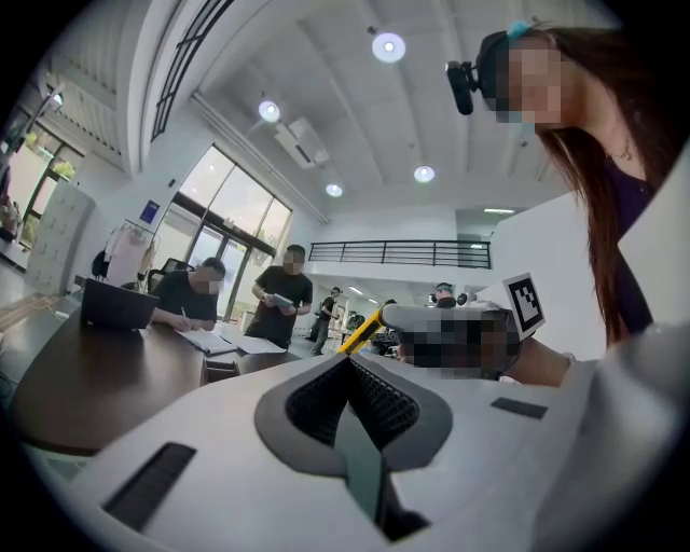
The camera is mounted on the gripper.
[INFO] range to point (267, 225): 16.0 feet.
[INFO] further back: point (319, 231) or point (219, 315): Point (319, 231).
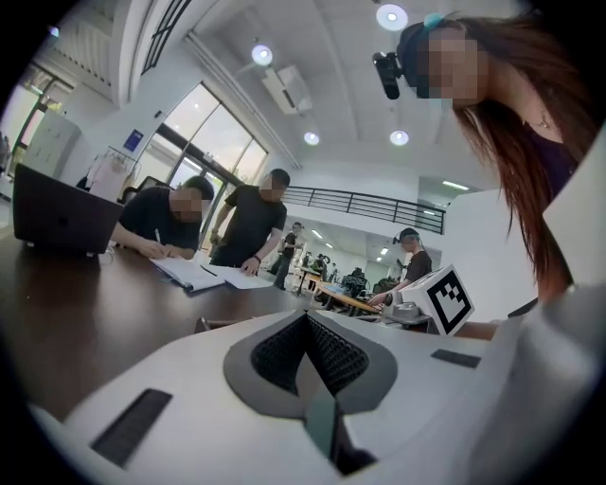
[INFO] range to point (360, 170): 15.5 feet.
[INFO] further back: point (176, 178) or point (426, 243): Point (426, 243).
